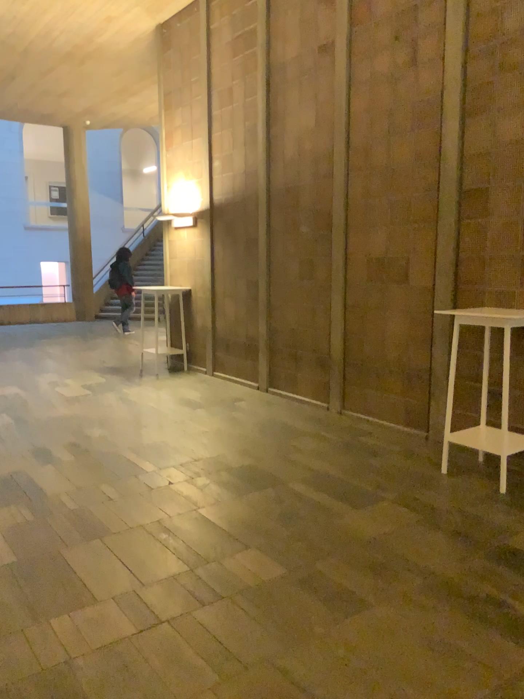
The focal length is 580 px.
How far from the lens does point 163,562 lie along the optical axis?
9.62 ft

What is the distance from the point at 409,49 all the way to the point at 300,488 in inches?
144

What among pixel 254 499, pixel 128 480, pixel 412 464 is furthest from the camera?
pixel 412 464

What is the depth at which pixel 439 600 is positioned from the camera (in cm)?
260

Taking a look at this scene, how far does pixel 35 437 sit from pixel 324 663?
11.5 feet

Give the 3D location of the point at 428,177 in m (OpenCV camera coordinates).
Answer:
(1.36, -1.34, 4.71)

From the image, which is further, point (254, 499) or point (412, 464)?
point (412, 464)

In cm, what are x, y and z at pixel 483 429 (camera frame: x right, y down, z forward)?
(160, 63, 418)

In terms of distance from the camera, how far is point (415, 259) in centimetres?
489

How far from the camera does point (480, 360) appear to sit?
4348mm

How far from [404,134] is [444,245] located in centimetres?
106

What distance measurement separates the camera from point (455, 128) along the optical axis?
4473mm

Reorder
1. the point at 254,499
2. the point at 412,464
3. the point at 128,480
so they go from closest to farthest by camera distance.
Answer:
1. the point at 254,499
2. the point at 128,480
3. the point at 412,464

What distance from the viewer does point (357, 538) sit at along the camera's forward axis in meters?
3.19

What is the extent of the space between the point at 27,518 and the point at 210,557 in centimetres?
121

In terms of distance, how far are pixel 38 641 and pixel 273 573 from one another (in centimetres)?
109

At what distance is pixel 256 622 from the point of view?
2.45 meters

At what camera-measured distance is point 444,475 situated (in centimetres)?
409

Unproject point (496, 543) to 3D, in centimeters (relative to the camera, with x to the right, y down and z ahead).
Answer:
(127, 108, 311)

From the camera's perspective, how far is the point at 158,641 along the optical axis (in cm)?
232

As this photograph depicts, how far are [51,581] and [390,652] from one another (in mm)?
1579

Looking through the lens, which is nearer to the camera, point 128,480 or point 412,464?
point 128,480
